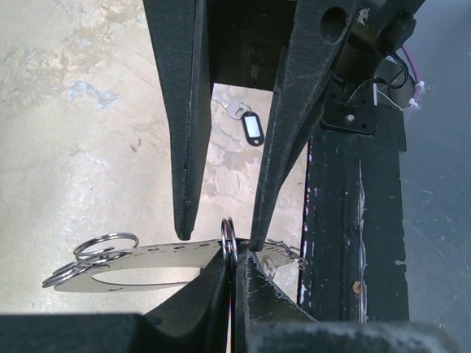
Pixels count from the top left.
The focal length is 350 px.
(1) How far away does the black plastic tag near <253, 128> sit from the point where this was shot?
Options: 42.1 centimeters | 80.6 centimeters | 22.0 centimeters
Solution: 42.1 centimeters
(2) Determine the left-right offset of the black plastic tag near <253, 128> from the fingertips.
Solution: 0.6 centimeters right
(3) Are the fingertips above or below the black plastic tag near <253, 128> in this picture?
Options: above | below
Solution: below
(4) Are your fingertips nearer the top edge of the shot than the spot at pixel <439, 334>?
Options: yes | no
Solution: yes
